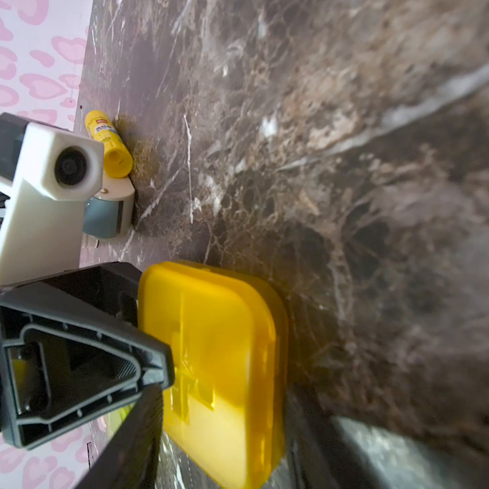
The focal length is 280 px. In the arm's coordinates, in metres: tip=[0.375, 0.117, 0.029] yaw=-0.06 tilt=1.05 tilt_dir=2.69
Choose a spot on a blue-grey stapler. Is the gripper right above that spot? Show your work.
Blue-grey stapler: at (106, 213)
Going straight down, the gripper lands at: (222, 399)
Offset right in the image ≈ -0.163 m
Offset up in the image ≈ 0.052 m
Image right, in the arm's axes = (cos(yaw), sin(yaw)) = (cos(-0.06), sin(-0.06)) = (0.998, -0.060)
Image up, in the arm's axes = (-sin(yaw), cos(yaw)) = (0.060, 0.998)
Move = offset right · image right + offset up · image up = -0.163 · (0.998, -0.060) + 0.052 · (0.060, 0.998) = (-0.160, 0.062) m
Target = tip + move = (0.375, 0.117) + (-0.160, 0.062) = (0.215, 0.179) m
Distance to move = √((-0.160)² + 0.062²) = 0.172 m
Lined up (within 0.02 m)? 0.172 ≥ 0.02, so no
